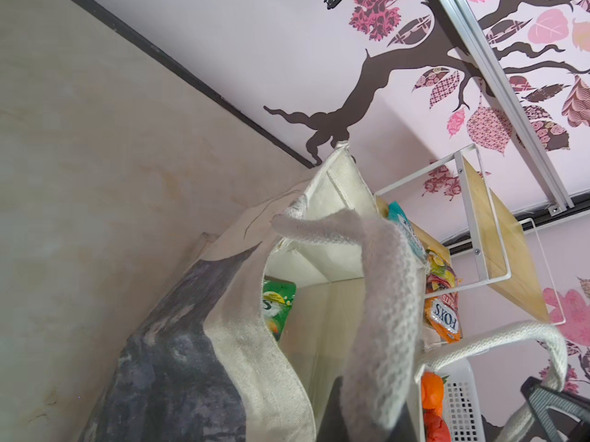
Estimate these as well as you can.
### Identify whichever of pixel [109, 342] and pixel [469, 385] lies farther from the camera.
pixel [469, 385]

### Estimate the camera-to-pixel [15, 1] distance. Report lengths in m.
0.474

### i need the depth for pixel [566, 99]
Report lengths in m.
0.524

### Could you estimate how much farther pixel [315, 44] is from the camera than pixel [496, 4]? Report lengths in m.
0.118

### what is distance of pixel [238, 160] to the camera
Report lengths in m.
0.612

